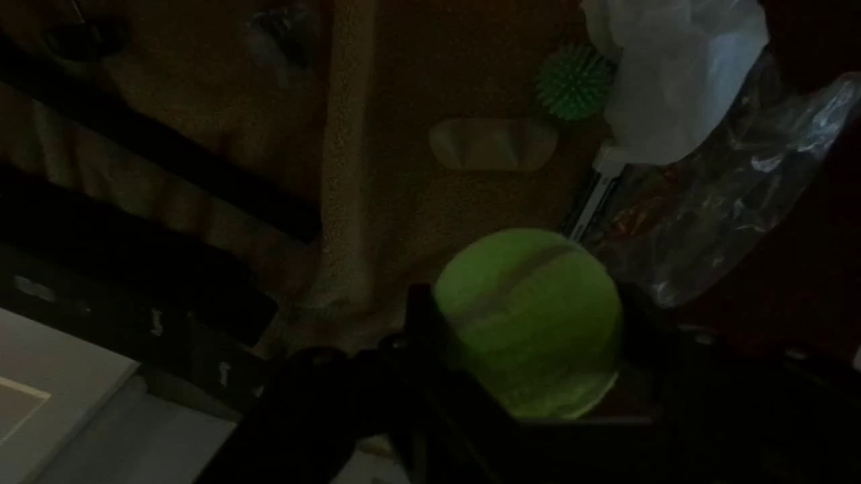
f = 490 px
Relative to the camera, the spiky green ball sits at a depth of 25.4 centimetres.
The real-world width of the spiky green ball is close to 4.0 centimetres.
